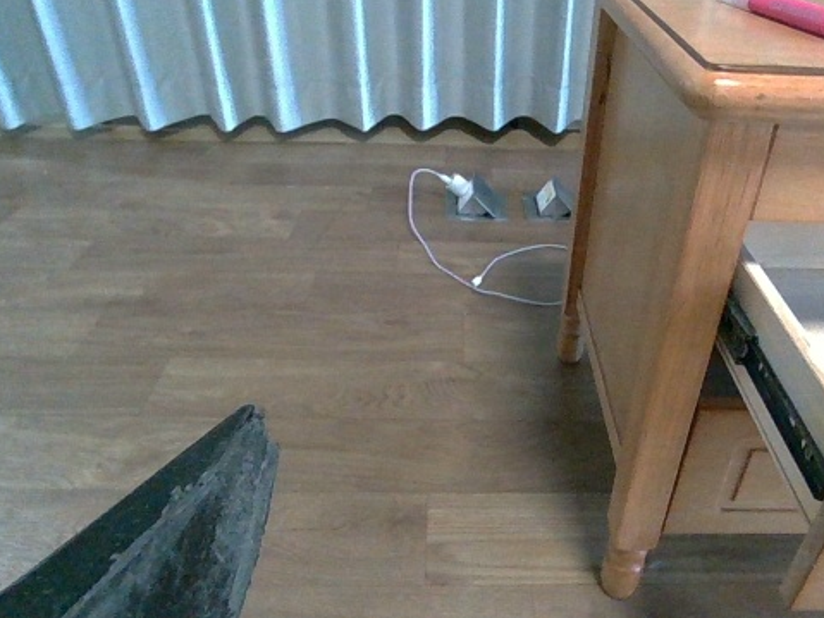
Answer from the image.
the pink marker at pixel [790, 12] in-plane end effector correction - Right 19 centimeters; up 1 centimeter
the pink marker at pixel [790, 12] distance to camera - 44 centimeters
